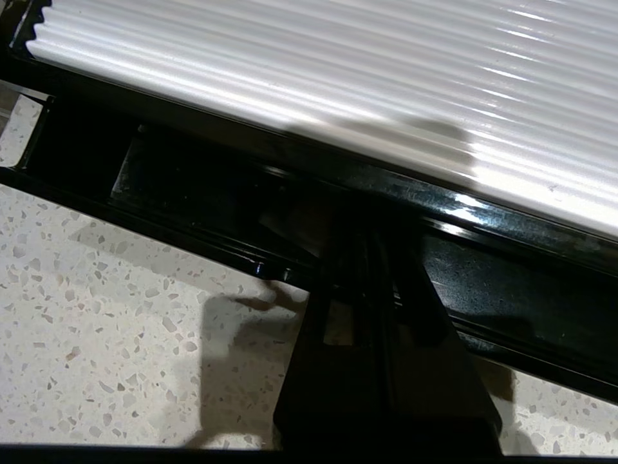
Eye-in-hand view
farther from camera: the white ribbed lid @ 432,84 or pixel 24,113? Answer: pixel 24,113
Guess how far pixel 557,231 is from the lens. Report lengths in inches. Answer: 3.3 in
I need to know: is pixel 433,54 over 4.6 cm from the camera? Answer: yes
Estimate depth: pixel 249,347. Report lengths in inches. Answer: 6.3 in
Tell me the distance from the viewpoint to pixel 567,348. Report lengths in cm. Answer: 13.3 cm
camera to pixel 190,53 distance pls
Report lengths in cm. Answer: 10.4 cm
